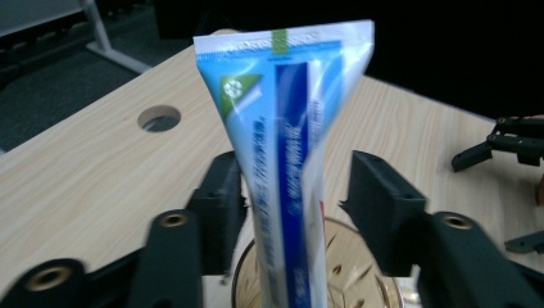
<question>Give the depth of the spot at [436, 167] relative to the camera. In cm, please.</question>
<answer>About 32.5 cm.</answer>
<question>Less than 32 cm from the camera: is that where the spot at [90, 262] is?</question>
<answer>Yes.</answer>
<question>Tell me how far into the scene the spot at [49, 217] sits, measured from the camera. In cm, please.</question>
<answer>About 23.7 cm.</answer>
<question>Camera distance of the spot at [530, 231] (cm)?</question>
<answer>About 27.9 cm.</answer>
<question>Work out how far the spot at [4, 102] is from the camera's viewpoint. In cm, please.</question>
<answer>About 128.3 cm.</answer>
